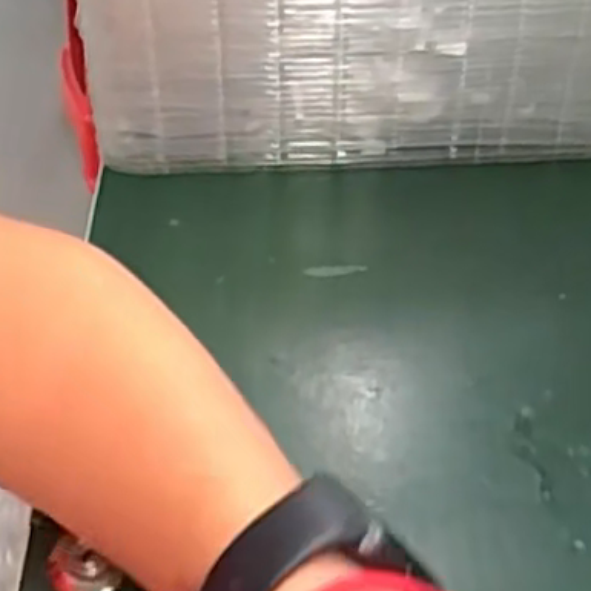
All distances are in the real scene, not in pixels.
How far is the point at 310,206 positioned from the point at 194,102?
75 mm

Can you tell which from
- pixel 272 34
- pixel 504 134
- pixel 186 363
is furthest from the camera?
pixel 504 134

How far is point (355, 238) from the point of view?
46.7 cm

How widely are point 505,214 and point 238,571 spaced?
11.29 inches

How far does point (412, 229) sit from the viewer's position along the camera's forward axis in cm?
46.4

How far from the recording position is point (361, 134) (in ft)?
1.43

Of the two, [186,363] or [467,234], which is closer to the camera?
[186,363]

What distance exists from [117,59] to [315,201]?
0.11 m

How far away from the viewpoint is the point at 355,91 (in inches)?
16.59

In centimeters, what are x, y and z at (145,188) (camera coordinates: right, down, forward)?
(-6.8, -4.9, 44.8)

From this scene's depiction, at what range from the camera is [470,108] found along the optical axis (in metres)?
0.43

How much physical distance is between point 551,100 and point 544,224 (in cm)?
6.2

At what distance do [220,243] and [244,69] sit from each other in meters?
0.09

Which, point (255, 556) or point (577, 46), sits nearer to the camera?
point (255, 556)

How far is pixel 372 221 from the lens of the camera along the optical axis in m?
0.46

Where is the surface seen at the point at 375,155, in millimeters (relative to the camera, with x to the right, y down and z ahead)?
(36, -63, 445)

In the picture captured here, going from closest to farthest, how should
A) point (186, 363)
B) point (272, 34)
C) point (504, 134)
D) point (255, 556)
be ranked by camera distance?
point (255, 556) < point (186, 363) < point (272, 34) < point (504, 134)

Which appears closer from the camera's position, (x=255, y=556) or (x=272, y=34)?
(x=255, y=556)

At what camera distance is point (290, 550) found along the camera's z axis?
216 millimetres

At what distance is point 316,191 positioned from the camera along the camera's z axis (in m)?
0.45

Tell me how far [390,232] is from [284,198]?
2.08 inches

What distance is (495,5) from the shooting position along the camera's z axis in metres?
0.40

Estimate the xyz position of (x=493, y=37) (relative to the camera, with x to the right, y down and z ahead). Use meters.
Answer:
(0.084, -0.109, 0.412)
